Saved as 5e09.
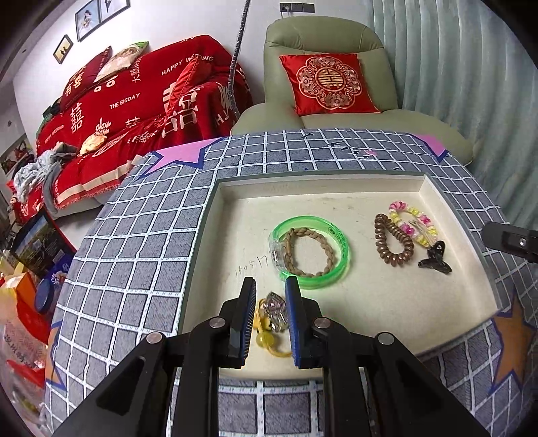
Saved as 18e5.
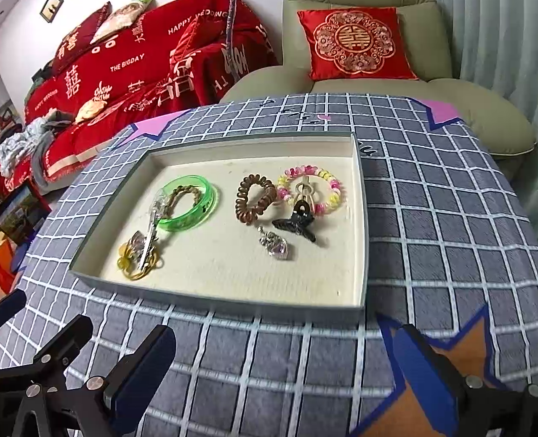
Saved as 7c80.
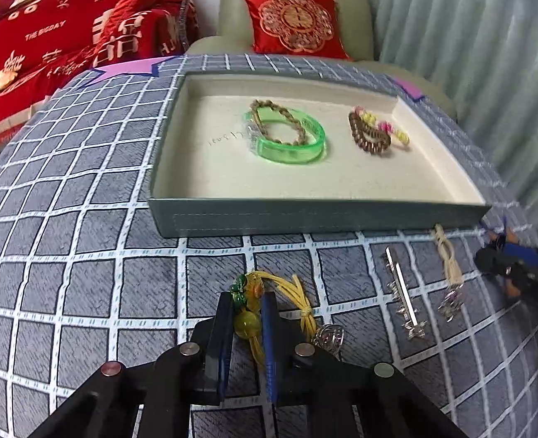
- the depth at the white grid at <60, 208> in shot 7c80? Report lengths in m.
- The z-distance from the camera to the white grid at <60, 208> in shot 7c80 is 0.152 metres.
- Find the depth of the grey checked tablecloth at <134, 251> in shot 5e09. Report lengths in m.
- Measured from the camera, the grey checked tablecloth at <134, 251> in shot 5e09 is 0.223 metres away.
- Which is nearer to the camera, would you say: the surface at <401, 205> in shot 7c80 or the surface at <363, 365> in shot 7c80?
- From the camera's viewpoint, the closer of the surface at <401, 205> in shot 7c80 and the surface at <363, 365> in shot 7c80 is the surface at <363, 365> in shot 7c80.
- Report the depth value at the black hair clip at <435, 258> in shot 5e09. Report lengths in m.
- From the lens, the black hair clip at <435, 258> in shot 5e09 is about 0.160 metres away.
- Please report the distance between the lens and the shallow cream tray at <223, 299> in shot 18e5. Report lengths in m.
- The estimated depth of the shallow cream tray at <223, 299> in shot 18e5 from the camera is 0.164 metres.
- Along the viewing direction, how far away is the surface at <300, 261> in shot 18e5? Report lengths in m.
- From the look of it, the surface at <300, 261> in shot 18e5 is 0.212 metres from the camera.
